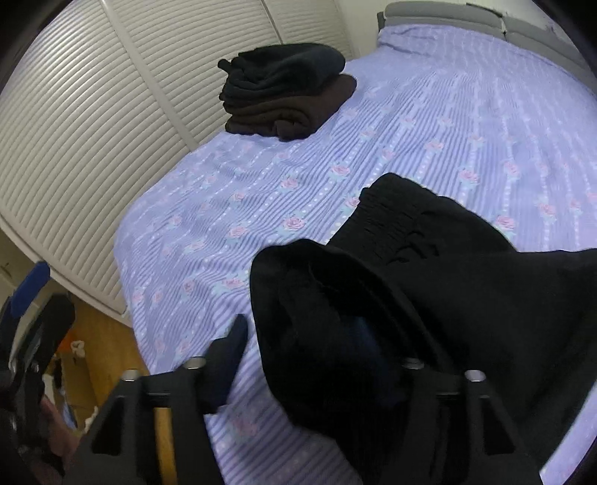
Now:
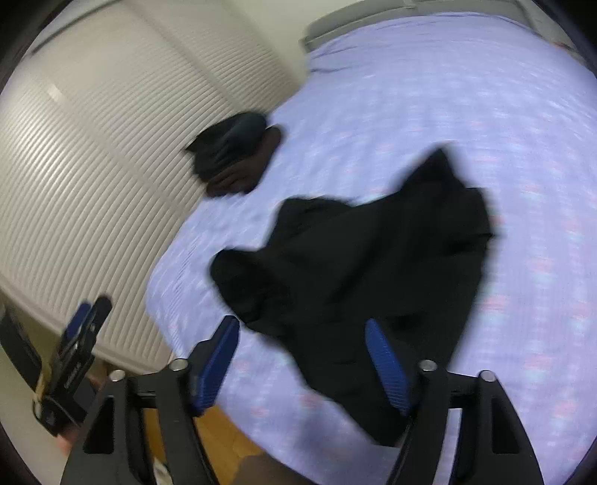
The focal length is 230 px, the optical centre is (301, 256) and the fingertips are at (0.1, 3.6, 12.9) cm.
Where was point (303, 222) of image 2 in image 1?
[424, 233]
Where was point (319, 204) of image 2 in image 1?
[451, 210]
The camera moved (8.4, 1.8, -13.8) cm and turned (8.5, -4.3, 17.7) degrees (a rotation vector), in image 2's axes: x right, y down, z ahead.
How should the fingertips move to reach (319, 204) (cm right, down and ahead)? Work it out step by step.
In image 1: (451, 210)
Lens distortion: too large to triangulate
Depth ≈ 26.8 cm
Right of the camera = (x − centre x) × depth / focal length = (319 − 301) × 26.8 / 230 = 2.1 cm
Down from the camera = (y − centre y) × depth / focal length = (204 − 256) × 26.8 / 230 = -6.1 cm
From the fingertips = (right, down, depth) − fingertips = (2.1, -6.1, 26.8) − (0.1, 3.6, 12.9) = (2.0, -9.7, 13.9) cm
Is that point where the fingertips would close? no
